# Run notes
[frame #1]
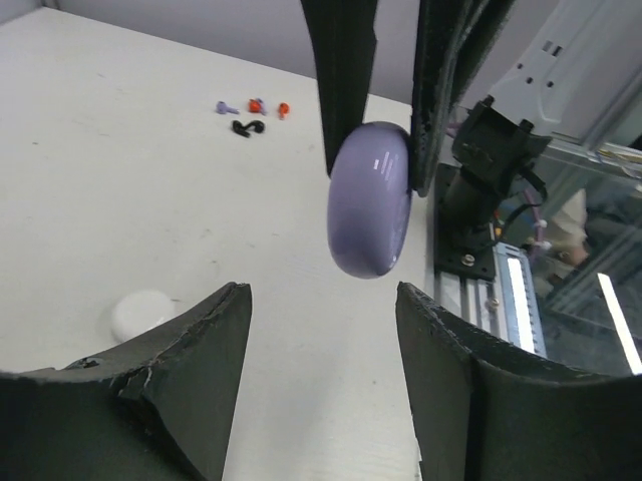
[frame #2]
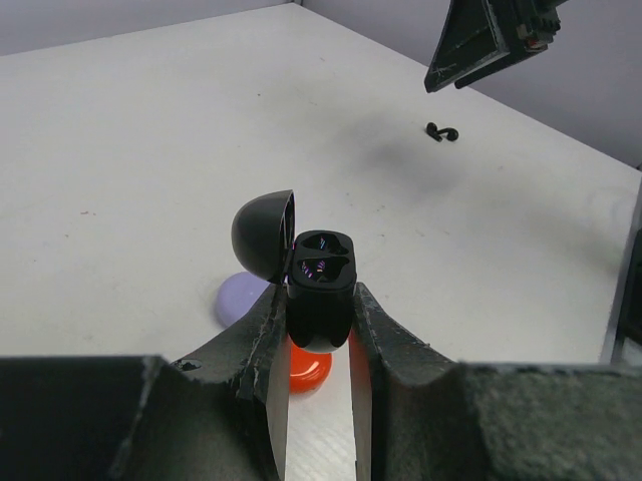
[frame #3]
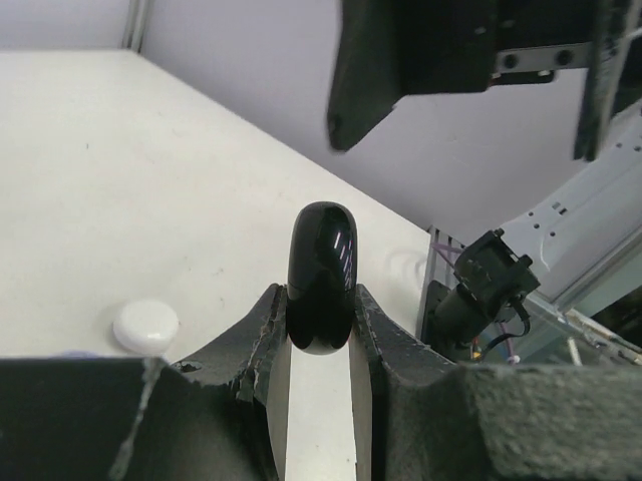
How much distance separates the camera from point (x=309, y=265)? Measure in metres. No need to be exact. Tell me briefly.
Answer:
That's 0.11 metres.
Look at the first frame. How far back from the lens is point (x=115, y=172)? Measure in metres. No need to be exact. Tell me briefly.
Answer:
Close to 0.44 metres.
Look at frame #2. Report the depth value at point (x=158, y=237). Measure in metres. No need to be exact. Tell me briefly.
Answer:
The camera is 0.33 metres from point (x=158, y=237).
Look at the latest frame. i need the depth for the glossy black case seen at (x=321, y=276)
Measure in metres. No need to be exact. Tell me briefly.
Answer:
About 0.11 metres.
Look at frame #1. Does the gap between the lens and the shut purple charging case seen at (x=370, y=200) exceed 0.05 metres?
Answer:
yes
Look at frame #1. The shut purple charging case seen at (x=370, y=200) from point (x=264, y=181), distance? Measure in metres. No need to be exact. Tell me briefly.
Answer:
Approximately 0.39 metres.
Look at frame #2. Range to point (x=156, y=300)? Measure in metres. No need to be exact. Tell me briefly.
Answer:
It's roughly 0.29 metres from the lens.
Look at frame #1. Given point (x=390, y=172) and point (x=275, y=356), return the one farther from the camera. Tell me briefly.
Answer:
point (x=275, y=356)
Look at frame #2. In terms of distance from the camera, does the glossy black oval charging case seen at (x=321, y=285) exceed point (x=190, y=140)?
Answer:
no
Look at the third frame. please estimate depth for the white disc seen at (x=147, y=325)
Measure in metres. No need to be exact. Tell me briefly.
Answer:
I'd say 0.31 metres.
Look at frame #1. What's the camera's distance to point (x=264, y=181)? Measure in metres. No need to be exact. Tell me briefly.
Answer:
It's about 0.48 metres away.
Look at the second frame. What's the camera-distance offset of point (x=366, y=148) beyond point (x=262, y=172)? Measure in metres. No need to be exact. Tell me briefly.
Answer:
Roughly 0.07 metres farther from the camera.
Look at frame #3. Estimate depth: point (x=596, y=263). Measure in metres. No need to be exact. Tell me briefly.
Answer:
Somewhere near 0.72 metres.
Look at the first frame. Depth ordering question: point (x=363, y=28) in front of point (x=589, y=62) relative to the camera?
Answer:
yes
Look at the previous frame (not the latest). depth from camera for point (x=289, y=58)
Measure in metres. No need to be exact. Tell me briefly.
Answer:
Approximately 0.61 metres.
